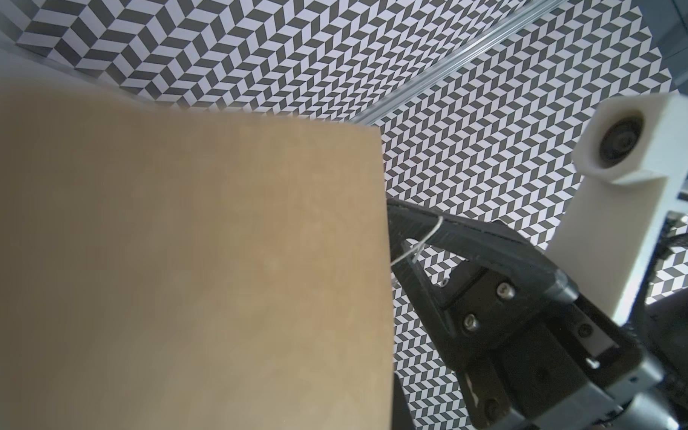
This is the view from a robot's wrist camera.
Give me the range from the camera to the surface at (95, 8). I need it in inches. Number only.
14.1
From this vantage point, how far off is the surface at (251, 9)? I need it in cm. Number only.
41.4
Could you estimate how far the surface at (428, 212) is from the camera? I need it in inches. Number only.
4.5
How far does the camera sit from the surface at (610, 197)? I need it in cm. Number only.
10.1
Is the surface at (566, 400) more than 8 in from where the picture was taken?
no
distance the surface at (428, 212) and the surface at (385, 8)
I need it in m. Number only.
0.513
